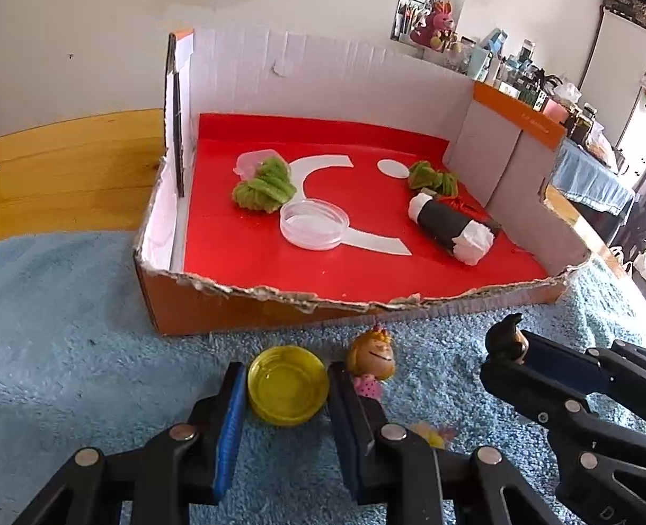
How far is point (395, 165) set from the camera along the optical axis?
0.303m

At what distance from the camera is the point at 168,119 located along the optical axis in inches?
5.85

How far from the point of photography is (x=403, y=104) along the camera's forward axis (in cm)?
29.0

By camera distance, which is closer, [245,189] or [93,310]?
[93,310]

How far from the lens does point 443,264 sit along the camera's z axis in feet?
0.666

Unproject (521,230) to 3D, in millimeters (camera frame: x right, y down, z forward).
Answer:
(176, -31, 249)

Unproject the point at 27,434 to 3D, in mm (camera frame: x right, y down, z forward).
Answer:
(-121, 69, 77)

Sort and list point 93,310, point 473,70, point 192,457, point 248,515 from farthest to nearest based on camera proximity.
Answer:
point 473,70
point 93,310
point 248,515
point 192,457

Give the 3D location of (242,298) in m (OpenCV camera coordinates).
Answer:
(-0.027, 0.012, 0.108)

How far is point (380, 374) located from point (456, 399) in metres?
0.047

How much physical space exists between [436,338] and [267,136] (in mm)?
221

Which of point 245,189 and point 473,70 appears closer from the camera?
point 245,189

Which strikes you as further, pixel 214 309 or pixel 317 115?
pixel 317 115

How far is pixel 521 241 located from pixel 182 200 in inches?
10.74

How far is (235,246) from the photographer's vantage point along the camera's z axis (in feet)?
0.579

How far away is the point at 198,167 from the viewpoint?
9.25 inches

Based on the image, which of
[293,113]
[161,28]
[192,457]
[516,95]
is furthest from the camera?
[516,95]

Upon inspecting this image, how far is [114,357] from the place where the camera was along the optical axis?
0.117m

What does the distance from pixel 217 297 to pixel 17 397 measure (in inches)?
4.29

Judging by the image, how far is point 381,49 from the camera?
0.822ft

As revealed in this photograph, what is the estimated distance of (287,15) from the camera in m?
0.931

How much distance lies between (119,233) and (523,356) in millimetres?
236

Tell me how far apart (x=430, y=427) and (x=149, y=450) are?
0.113m
